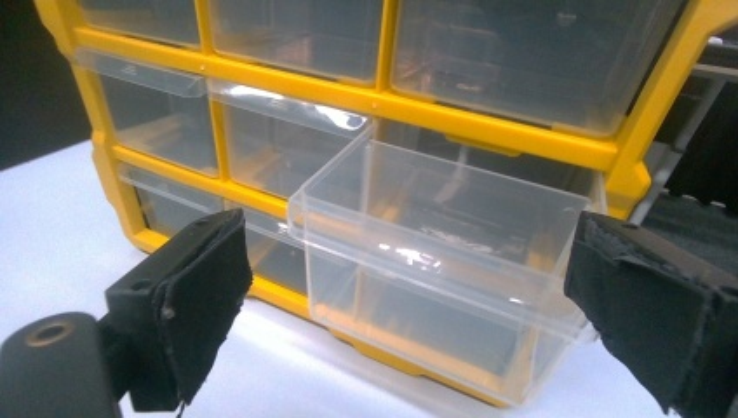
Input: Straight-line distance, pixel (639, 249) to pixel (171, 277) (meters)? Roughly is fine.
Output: 0.09 m
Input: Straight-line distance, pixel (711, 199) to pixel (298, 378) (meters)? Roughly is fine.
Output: 2.21 m
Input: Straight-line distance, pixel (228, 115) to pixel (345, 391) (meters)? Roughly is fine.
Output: 0.22 m
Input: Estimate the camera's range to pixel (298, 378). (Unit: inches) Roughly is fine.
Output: 12 in
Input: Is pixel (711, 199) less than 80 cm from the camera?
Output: No
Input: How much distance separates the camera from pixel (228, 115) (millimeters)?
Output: 263 mm
